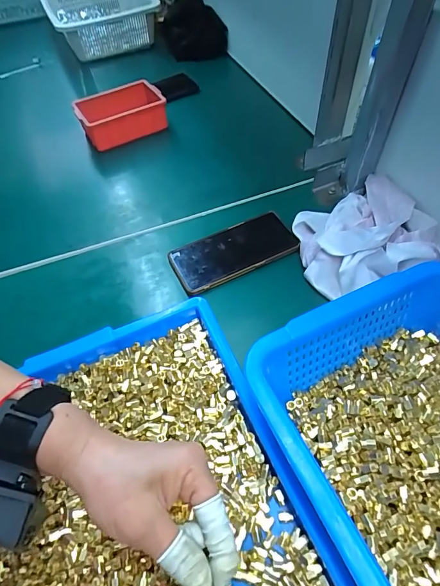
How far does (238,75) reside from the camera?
81.6 cm

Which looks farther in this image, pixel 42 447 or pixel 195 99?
pixel 195 99

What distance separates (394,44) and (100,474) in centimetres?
50.7

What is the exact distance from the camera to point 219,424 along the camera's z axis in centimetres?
34.8

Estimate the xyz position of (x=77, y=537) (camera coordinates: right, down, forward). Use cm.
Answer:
(-11.6, 19.8, 30.1)

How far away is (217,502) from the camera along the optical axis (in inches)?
9.08

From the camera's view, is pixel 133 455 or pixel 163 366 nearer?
pixel 133 455

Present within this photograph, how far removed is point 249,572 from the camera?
0.288 meters

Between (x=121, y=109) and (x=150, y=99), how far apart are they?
0.054 metres

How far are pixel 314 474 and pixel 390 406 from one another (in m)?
0.122

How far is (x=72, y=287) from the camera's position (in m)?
0.478

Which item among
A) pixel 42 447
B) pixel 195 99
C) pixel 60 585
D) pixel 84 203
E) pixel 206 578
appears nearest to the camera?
pixel 206 578

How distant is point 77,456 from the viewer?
23.8 cm

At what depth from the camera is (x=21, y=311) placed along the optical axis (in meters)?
0.469

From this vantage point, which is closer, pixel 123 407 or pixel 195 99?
pixel 123 407

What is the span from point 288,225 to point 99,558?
1.384ft

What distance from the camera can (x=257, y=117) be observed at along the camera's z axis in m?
0.761

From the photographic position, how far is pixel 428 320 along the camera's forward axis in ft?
1.207

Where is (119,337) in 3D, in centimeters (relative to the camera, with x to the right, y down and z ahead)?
(-10.2, 4.5, 37.8)

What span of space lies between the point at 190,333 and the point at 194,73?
2.306 feet

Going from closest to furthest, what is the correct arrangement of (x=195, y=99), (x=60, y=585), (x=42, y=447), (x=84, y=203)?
(x=42, y=447) < (x=60, y=585) < (x=195, y=99) < (x=84, y=203)

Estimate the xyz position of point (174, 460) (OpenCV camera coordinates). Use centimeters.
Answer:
(-2.9, 10.6, 23.6)

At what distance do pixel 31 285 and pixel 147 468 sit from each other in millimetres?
338
